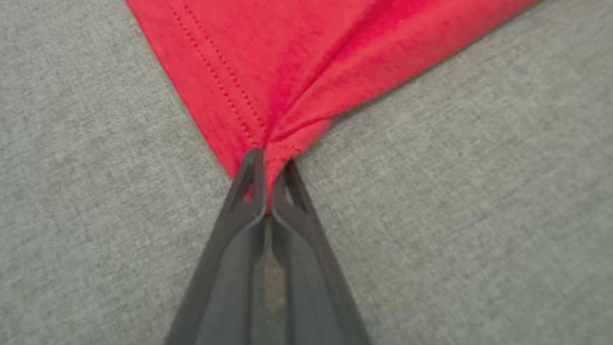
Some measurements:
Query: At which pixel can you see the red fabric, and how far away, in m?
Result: <300, 29>, 0.105 metres
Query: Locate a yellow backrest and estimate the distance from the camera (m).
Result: I'd need a view that shows the yellow backrest, and this one doesn't.
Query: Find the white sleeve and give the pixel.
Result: The camera can't see the white sleeve from here.
